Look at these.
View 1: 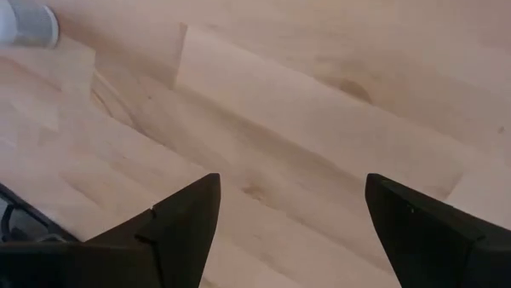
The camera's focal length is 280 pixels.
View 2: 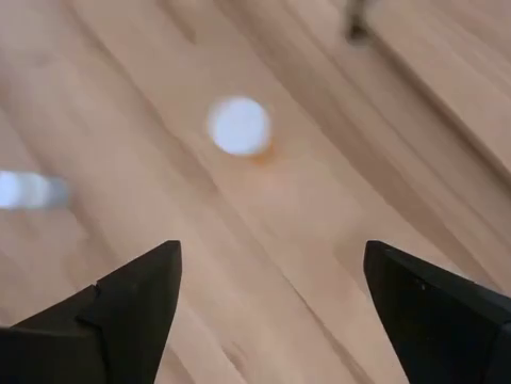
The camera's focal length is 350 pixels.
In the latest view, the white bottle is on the left.
